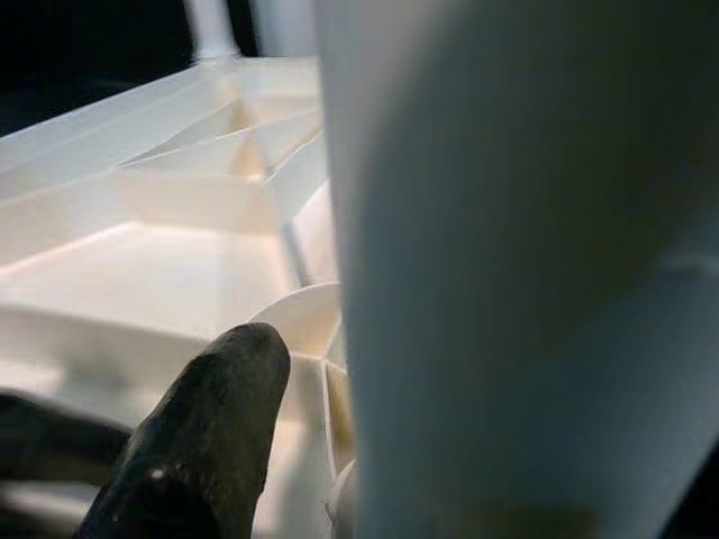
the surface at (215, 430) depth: 3 inches
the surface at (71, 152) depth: 11 inches
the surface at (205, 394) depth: 3 inches
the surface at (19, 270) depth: 8 inches
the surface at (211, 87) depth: 16 inches
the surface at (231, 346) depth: 3 inches
